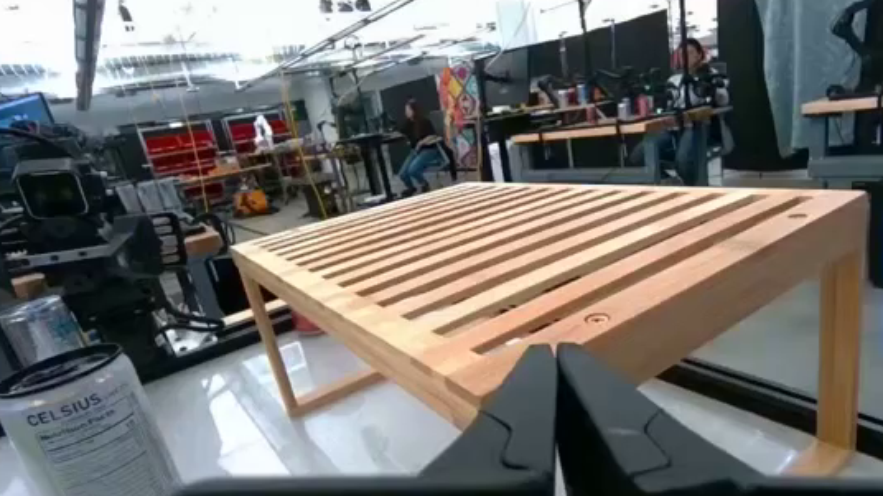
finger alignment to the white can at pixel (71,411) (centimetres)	22 left; 9 down
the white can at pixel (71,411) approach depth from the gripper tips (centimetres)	13
